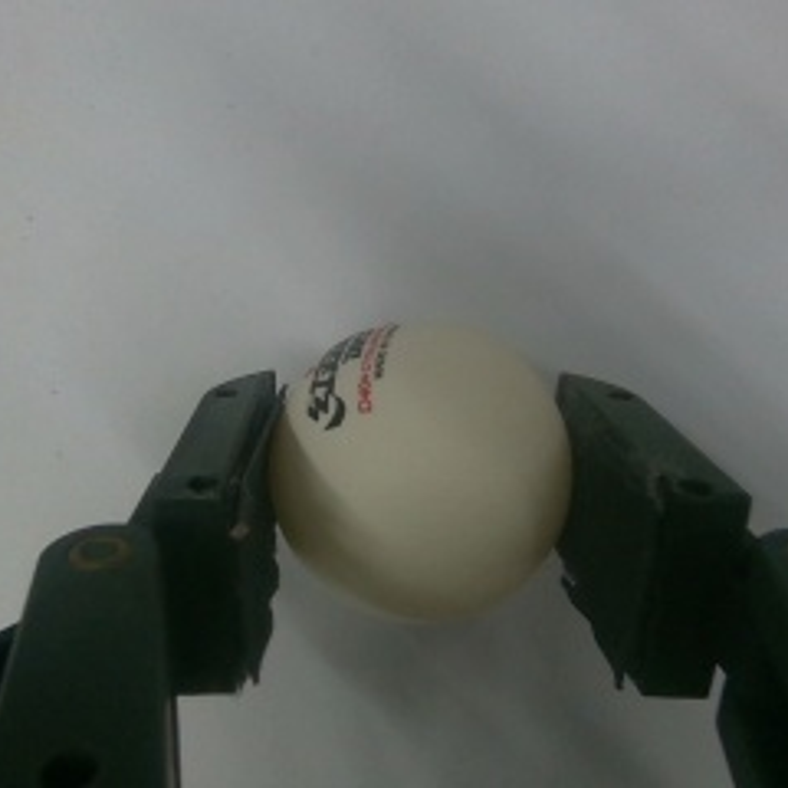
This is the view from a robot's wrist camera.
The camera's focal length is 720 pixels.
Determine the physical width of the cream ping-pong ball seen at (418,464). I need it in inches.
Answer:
1.3 in
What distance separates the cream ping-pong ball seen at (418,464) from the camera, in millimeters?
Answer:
69 mm
